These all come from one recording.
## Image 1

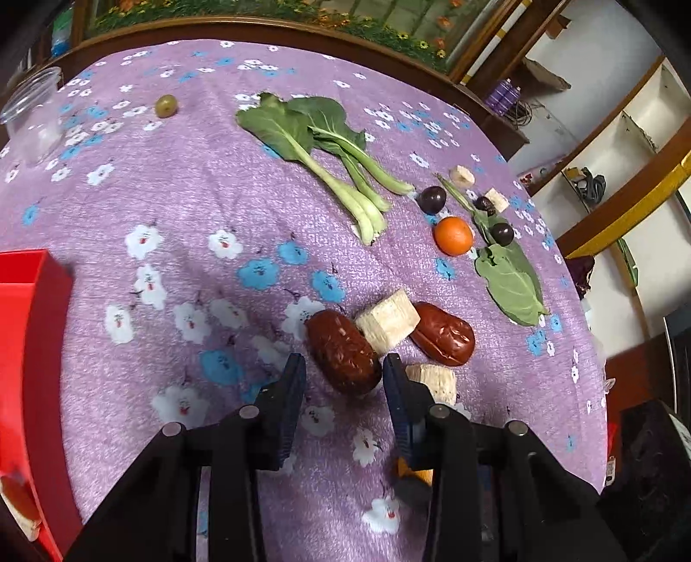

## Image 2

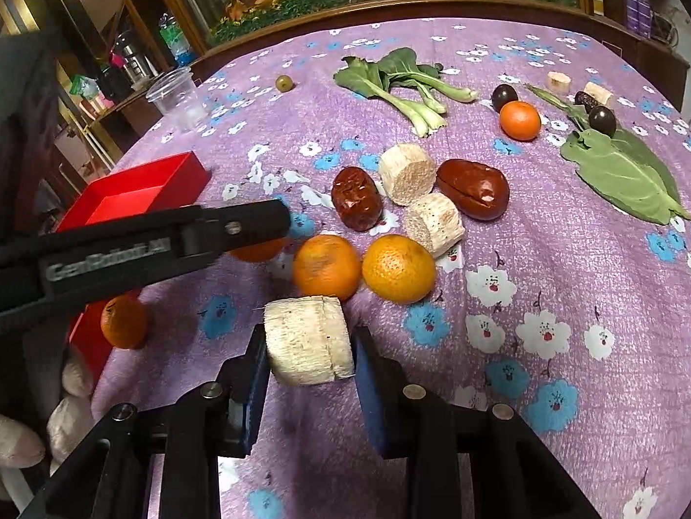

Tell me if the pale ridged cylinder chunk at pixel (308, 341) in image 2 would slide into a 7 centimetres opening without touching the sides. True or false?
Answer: true
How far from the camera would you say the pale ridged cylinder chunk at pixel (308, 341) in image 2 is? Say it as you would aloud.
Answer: eleven centimetres
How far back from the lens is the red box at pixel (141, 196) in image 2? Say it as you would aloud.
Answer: thirty-one centimetres
